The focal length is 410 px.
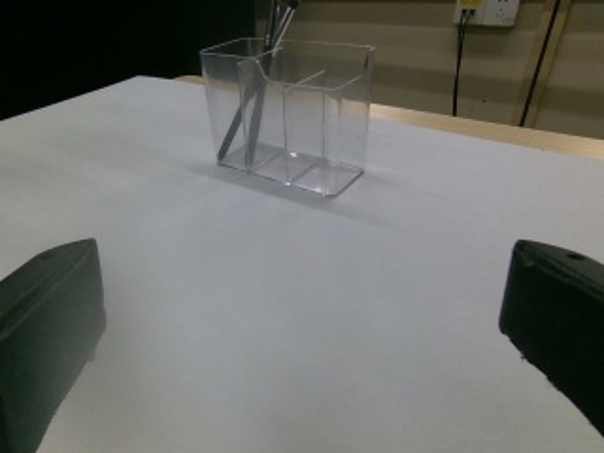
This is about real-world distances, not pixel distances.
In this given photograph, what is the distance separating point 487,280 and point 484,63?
131.9 centimetres

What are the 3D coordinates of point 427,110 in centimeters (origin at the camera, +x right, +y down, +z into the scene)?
(44.3, -41.4, 150.6)

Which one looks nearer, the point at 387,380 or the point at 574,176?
the point at 387,380

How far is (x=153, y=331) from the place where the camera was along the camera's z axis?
213 mm

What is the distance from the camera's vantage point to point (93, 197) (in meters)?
0.333

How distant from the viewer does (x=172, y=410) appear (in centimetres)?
17.7

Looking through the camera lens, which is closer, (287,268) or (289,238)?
(287,268)

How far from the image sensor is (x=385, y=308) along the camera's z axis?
22.6 centimetres

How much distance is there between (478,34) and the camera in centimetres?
131.5

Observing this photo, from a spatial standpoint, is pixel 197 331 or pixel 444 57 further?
pixel 444 57

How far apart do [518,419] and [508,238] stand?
13.1cm

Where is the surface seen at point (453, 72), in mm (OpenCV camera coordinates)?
(498, -509, 1401)

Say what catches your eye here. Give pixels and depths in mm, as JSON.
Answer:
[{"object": "organizer", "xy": [291, 114], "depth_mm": 299}]

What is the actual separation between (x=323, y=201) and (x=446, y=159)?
12.6cm

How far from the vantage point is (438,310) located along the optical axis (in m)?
0.225

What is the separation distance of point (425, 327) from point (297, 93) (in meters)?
0.175

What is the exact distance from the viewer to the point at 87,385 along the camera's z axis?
18.6cm

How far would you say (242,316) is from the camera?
222 millimetres
